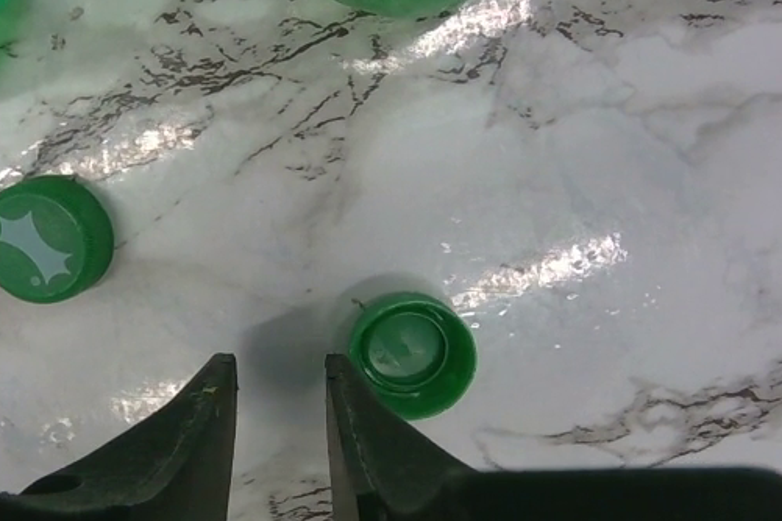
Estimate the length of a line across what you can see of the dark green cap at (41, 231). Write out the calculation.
True size: about 2.8 cm
Endpoints: (18, 185), (74, 295)
Size in the image = sqrt((74 - 18)^2 + (295 - 185)^2) = 123 px
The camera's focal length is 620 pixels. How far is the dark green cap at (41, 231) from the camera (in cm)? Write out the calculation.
Distance from the camera = focal length * true size / size in the image = 620 * 2.8 / 123 = 14.1 cm
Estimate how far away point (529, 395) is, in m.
0.161
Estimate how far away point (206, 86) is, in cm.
14.3
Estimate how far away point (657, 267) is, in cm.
15.1
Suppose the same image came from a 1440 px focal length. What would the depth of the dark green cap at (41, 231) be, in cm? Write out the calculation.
Distance from the camera = focal length * true size / size in the image = 1440 * 2.8 / 123 = 32.8 cm
